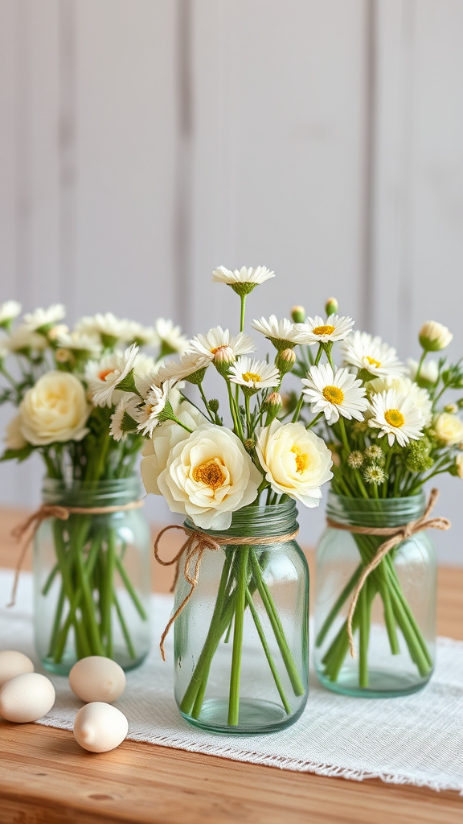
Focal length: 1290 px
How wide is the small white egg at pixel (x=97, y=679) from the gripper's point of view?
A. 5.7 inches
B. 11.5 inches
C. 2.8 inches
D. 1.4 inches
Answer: D.
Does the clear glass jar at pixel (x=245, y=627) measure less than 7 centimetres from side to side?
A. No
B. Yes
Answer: A.
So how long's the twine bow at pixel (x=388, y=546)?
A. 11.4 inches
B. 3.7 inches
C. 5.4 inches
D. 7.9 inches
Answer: C.
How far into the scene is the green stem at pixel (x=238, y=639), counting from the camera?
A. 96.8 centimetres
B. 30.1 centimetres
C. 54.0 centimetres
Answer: A.
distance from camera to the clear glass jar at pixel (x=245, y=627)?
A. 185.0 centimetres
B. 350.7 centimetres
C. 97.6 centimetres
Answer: C.
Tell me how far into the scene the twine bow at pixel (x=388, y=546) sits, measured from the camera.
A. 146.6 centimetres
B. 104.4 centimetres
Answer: B.
